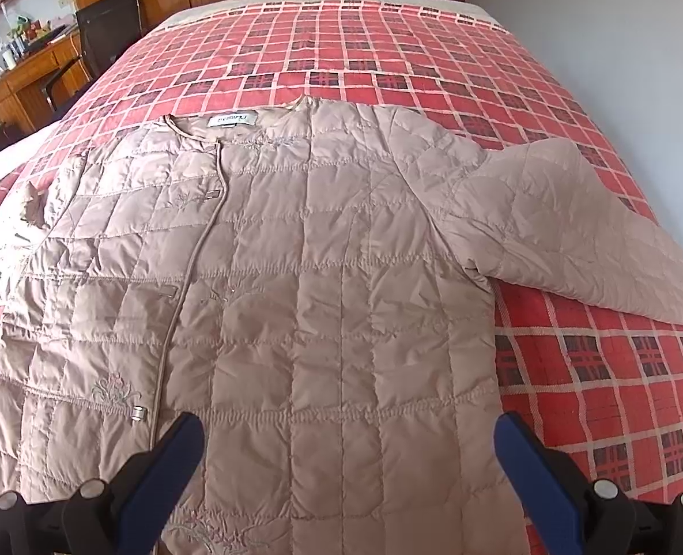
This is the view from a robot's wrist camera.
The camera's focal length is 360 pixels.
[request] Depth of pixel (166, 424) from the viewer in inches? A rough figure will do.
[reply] 8
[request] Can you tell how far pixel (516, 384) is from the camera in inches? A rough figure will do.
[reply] 9
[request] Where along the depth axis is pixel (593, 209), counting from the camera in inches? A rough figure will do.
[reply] 11
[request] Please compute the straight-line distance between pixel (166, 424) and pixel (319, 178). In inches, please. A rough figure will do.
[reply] 9
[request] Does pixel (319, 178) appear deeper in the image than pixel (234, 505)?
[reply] Yes
